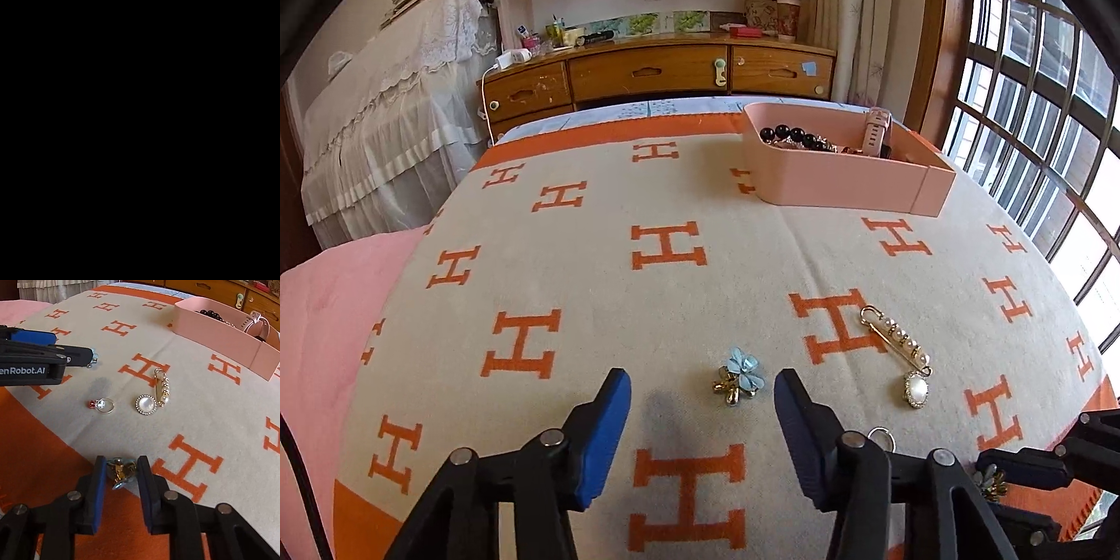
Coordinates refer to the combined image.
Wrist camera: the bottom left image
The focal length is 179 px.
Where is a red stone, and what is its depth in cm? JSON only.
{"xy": [103, 404], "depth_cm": 16.3}
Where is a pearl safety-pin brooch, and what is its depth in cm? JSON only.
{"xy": [159, 387], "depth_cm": 17.5}
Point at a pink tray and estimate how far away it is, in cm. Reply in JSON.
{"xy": [223, 343], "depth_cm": 20.7}
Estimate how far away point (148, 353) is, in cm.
21.5
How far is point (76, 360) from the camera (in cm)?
15.3
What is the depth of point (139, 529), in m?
0.10
